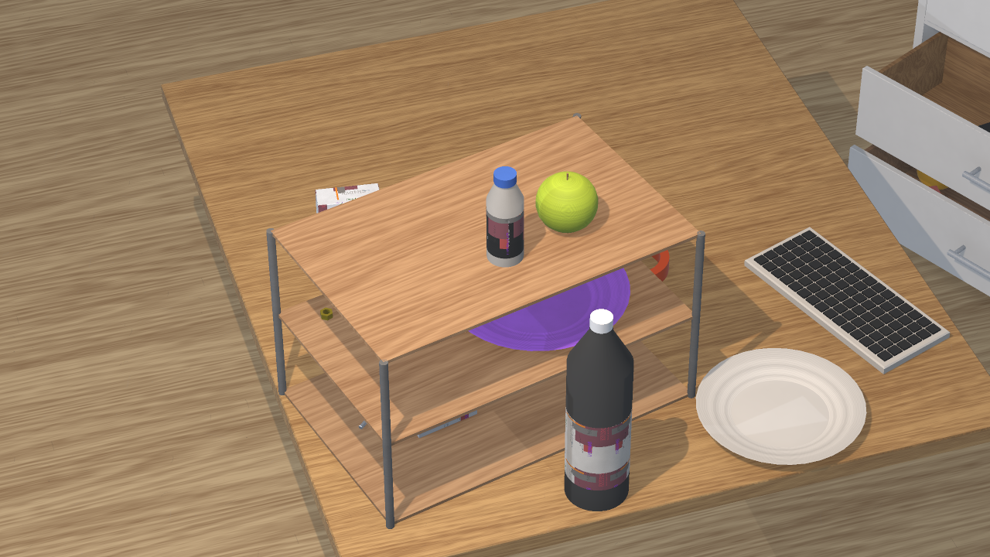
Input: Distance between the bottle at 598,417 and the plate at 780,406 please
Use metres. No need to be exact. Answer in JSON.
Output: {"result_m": 0.4}
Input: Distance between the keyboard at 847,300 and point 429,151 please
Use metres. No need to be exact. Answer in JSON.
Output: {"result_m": 0.7}
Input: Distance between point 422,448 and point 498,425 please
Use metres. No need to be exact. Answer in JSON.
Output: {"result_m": 0.1}
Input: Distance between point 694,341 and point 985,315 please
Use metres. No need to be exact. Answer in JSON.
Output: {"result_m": 1.4}
